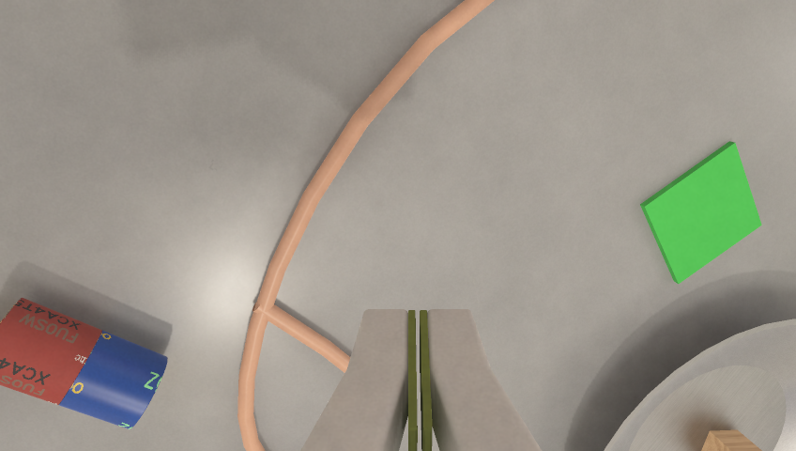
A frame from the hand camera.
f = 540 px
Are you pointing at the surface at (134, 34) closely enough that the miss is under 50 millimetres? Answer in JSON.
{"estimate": false}
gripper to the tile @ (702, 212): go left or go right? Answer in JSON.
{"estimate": "right"}
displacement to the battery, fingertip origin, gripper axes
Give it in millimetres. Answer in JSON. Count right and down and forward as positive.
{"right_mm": -105, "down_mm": 41, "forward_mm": 31}
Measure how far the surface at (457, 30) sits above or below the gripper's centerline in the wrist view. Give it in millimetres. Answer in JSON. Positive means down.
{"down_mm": -46}
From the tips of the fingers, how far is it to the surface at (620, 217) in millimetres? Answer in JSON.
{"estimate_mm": 144}
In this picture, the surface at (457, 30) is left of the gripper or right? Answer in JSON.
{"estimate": "right"}
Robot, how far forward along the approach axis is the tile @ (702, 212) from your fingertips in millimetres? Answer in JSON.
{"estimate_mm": 117}
